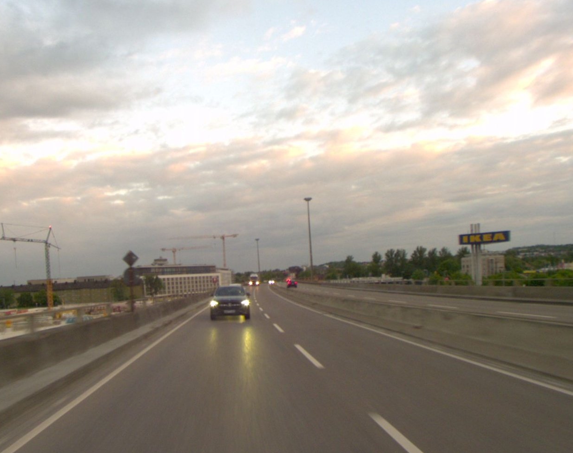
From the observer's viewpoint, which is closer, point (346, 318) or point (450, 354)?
point (450, 354)

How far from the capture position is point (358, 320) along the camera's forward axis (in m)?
17.3

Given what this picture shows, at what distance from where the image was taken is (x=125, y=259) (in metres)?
13.9

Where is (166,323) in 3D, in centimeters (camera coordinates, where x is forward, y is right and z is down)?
(1649, -494, 392)

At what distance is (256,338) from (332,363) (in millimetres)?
4655

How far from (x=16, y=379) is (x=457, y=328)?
9.85 meters

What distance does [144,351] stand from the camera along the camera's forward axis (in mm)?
10294

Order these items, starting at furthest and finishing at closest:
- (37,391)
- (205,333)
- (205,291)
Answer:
(205,291) → (205,333) → (37,391)

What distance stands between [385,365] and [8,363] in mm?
6745

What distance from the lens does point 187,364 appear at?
8620 mm

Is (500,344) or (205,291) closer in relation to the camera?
(500,344)

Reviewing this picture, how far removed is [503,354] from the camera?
8.77 m

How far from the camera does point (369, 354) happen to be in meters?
9.66

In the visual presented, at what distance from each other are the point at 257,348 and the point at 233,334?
3260mm

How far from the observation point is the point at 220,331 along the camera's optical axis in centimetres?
1461

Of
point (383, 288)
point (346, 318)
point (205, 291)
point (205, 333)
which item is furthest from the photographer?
point (383, 288)

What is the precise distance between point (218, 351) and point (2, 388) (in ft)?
18.3

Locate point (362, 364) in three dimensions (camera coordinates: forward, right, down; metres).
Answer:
(8.45, 1.50, 2.76)

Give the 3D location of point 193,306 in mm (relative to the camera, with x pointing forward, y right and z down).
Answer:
(28499, -6578, 5494)

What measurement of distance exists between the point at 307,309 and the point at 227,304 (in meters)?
8.33

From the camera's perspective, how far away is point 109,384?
682cm

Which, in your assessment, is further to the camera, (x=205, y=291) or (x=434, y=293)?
(x=205, y=291)

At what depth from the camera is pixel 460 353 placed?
9.43 meters
